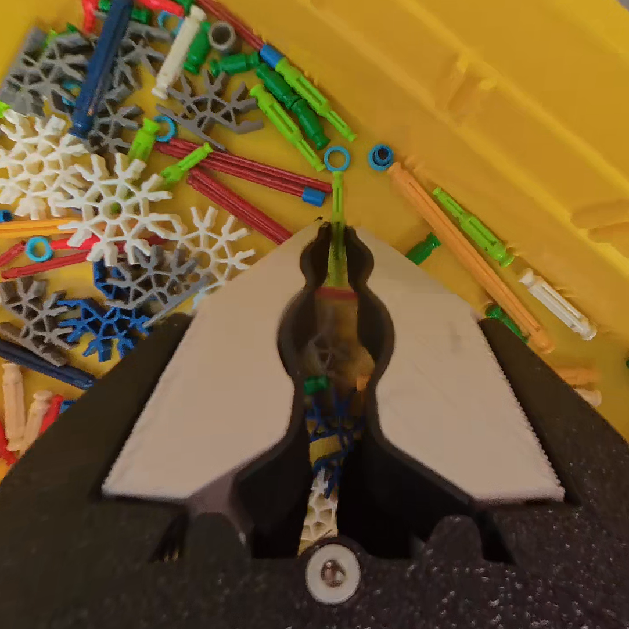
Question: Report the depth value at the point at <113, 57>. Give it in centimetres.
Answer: Relative to the camera, the point at <113, 57> sits at a depth of 15.8 cm.

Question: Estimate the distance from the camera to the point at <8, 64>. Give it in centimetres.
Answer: The point at <8, 64> lies at roughly 16.4 cm from the camera.

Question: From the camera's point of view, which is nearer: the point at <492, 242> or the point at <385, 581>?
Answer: The nearer to the camera, of the point at <492, 242> and the point at <385, 581>, is the point at <385, 581>.

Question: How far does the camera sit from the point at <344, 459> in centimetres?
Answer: The camera is separated from the point at <344, 459> by 17.3 cm.

